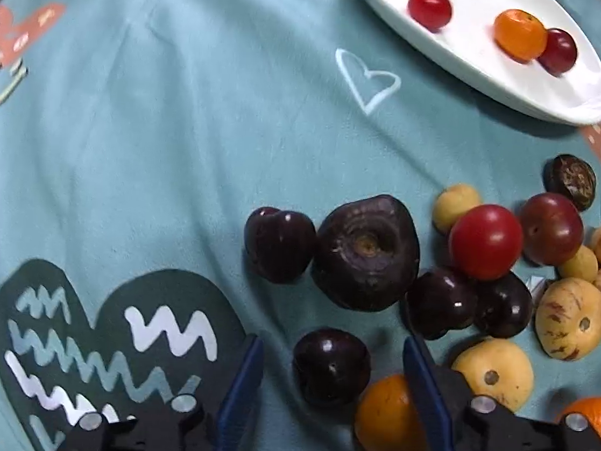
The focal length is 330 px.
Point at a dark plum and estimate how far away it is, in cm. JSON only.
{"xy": [330, 366], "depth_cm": 11.7}
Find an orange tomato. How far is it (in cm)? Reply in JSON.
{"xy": [387, 421], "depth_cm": 10.7}
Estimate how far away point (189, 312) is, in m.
0.128
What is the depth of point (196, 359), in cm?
12.4
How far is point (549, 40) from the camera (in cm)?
18.1
